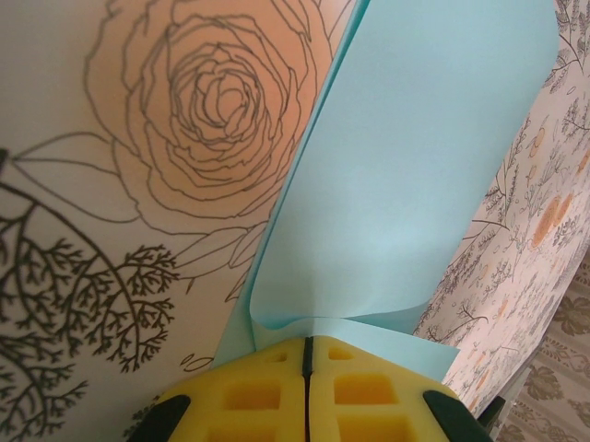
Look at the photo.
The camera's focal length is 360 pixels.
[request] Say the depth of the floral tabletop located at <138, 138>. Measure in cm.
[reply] 4.7 centimeters
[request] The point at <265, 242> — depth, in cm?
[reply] 7.0 centimeters
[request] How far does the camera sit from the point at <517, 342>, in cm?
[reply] 38.2 centimeters
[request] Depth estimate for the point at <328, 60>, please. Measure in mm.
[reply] 63 millimeters
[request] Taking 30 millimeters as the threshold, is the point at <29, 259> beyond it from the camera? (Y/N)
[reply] Y
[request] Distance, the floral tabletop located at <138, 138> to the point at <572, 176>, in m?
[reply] 0.289 meters
